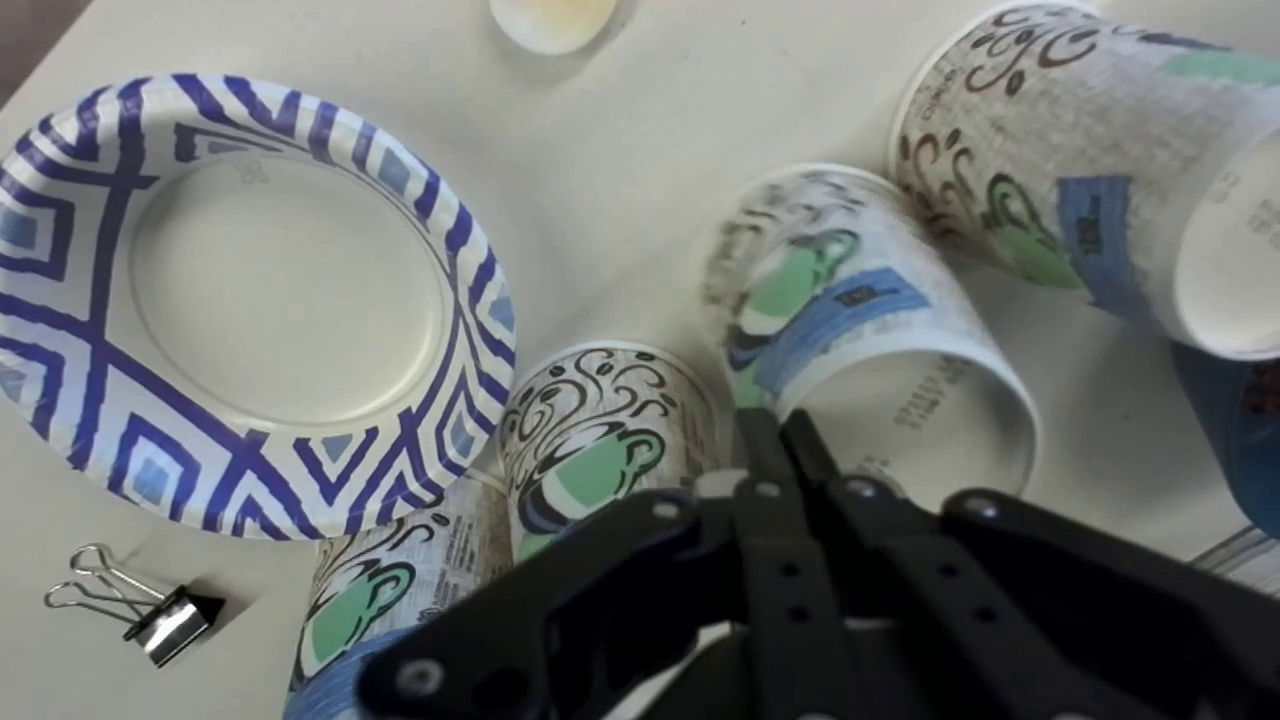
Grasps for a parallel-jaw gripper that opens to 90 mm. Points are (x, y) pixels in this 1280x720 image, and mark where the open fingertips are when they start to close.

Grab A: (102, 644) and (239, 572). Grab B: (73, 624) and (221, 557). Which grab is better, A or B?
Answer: A

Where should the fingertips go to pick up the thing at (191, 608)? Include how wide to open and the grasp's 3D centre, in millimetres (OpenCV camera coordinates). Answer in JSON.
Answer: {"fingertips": [[101, 586], [237, 630]], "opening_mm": 54, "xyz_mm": [-195, 101, 303]}

